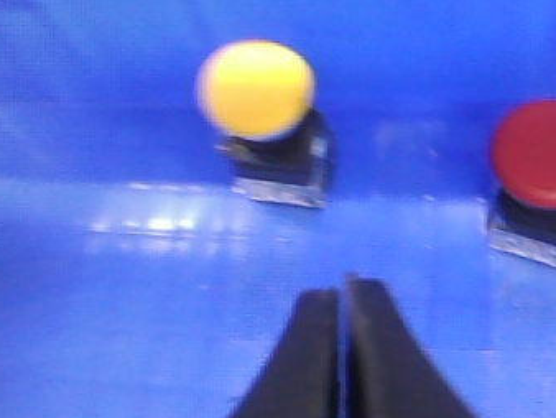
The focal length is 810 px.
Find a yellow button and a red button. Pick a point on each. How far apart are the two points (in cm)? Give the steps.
Yellow button: pixel (254, 84), depth ≈ 28.8 cm
Red button: pixel (550, 152), depth ≈ 26.5 cm
Gap across the image ≈ 10.2 cm
Depth gap = 28.8 − 26.5 = 2.3 cm
Distance = √(gap across the image² + depth gap²) = √(10.2² + 2.3²) = 10.5 cm
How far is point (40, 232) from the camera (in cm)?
36.0
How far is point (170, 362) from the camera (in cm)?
32.5
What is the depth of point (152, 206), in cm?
35.9
